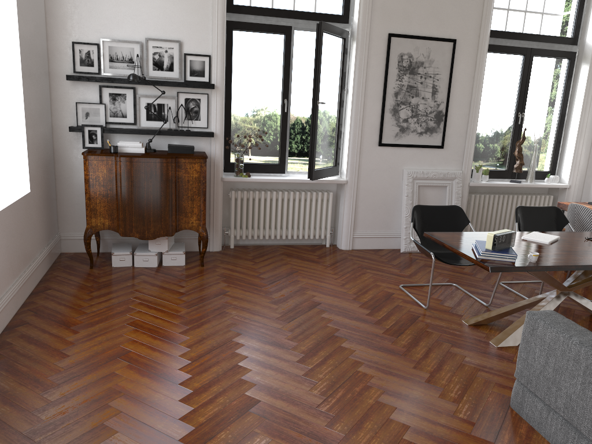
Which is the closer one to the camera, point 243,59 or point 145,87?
point 145,87

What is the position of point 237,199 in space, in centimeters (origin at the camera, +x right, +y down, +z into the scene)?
(-72, -42, 632)

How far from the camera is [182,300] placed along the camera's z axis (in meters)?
4.66

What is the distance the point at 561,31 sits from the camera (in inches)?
270

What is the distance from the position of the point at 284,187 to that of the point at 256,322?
8.97 ft

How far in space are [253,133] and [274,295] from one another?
2304mm

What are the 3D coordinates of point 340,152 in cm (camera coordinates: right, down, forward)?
(58, -103, 658)

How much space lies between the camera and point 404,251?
659cm

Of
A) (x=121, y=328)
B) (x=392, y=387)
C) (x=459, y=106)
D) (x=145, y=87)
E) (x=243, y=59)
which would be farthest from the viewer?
(x=459, y=106)

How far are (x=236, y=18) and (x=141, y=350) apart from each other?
4007mm

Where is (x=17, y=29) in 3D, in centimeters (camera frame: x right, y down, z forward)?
(-236, -172, 435)

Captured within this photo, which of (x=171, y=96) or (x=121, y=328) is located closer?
(x=121, y=328)

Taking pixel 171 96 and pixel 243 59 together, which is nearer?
pixel 171 96

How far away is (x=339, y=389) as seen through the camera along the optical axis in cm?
332

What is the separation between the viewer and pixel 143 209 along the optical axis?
17.2 ft

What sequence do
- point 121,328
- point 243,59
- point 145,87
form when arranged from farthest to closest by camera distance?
point 243,59 → point 145,87 → point 121,328

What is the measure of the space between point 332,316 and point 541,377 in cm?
188

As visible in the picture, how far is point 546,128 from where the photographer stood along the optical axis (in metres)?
7.17

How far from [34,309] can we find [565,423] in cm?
397

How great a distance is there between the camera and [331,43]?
5908mm

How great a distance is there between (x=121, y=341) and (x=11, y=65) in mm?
2590

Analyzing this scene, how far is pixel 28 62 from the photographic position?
15.2ft

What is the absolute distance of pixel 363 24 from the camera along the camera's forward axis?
5.95 meters
